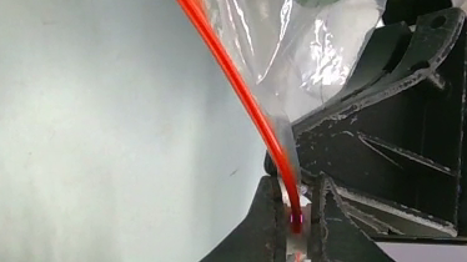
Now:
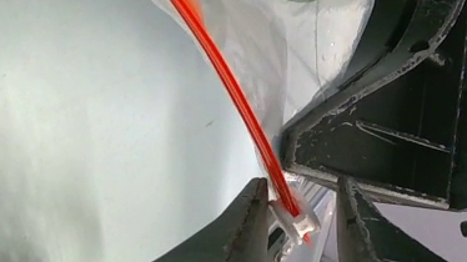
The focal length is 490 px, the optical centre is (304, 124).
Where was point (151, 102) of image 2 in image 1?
[176, 160]
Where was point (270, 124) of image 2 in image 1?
moved
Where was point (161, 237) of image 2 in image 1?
out of view
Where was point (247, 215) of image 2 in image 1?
on the gripper
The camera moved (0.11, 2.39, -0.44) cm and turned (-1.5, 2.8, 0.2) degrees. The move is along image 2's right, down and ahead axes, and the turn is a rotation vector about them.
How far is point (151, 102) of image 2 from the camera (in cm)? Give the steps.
Same point in image 1: (176, 160)
Lens distortion: small
Corrected for the turn = (176, 160) rotated by (1.5, -2.8, -0.2) degrees = (150, 148)
Shift in y = 148 − 102 = 46 px
Pixels from centre = 148 − 124 = 24 px
Depth = (focal length × move down − pixels from centre × move ahead) / shift = (490 × 2.39 − 24 × (-0.44)) / 46 = (1171.1 − (-10.56)) / 46 = 1181.66 / 46 = 25.7 cm
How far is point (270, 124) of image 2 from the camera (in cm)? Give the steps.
Same point in image 1: it moved, so can't triangulate
Estimated depth ≈ 14.8 cm
